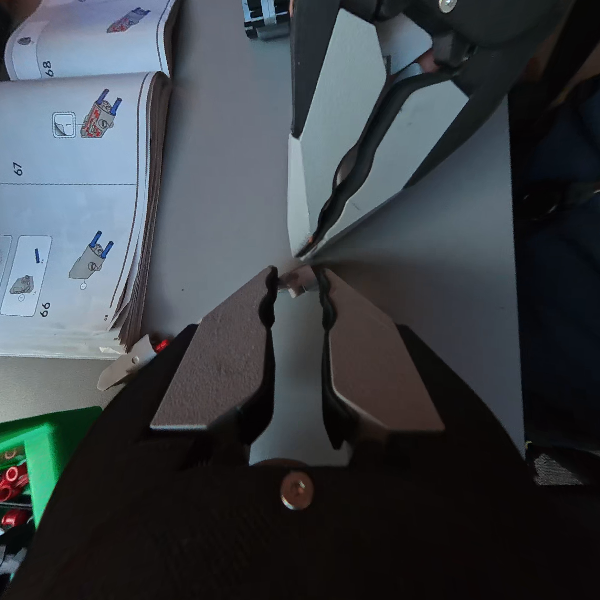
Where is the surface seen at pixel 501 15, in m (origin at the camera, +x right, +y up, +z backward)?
(0.068, 0.095, -0.092)

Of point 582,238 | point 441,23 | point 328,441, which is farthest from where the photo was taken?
point 582,238

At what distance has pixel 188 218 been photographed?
0.18 meters

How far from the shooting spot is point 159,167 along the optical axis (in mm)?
187

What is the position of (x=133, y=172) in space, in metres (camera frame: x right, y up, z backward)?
(-0.107, 0.082, -0.178)

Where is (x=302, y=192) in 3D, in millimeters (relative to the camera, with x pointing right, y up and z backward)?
(1, 50, -128)

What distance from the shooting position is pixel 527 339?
249mm

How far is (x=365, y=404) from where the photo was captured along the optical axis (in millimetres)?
69

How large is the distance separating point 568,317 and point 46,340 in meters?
0.36

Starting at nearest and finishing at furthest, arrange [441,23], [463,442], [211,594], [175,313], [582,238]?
[211,594] < [463,442] < [441,23] < [175,313] < [582,238]

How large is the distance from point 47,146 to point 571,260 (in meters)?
0.37

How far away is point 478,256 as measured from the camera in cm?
15.5

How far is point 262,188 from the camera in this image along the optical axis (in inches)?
7.02

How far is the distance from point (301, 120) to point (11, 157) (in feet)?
0.69

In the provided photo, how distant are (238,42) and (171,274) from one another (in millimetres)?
179

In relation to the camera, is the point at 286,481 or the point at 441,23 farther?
the point at 441,23

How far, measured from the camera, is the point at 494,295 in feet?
0.49

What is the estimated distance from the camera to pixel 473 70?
10.4 centimetres

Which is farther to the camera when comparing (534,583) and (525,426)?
(525,426)

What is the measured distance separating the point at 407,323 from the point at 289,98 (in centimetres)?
16.8

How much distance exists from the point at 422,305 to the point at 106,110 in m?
0.23

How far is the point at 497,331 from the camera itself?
0.482 ft

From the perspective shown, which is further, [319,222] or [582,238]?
[582,238]
